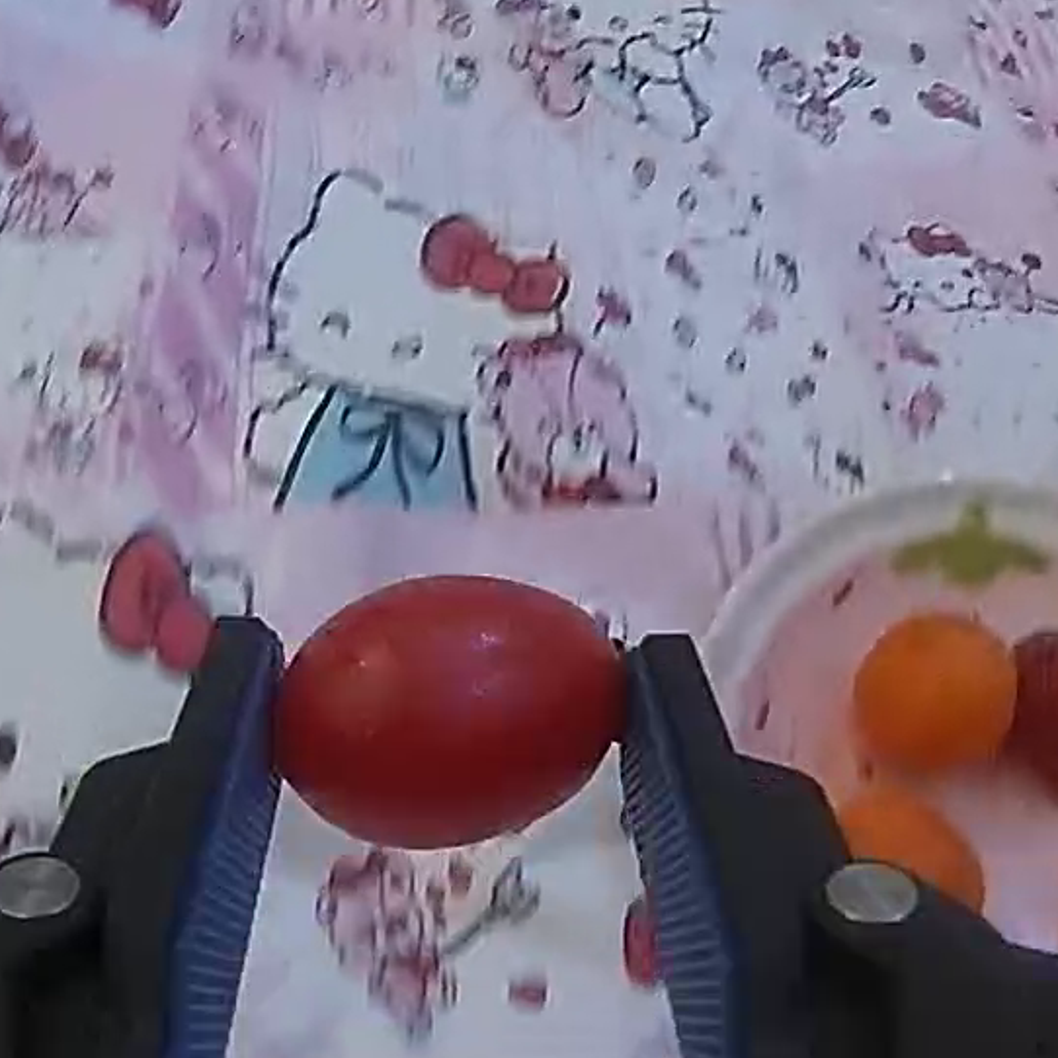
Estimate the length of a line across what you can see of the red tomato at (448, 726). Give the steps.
Physical span: about 2.7 cm
Endpoints: (448, 574), (448, 848)
Span in the image = 848 - 574 = 274 px
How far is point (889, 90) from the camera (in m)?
0.468
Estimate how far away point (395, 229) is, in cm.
37.9
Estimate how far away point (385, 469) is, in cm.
30.8
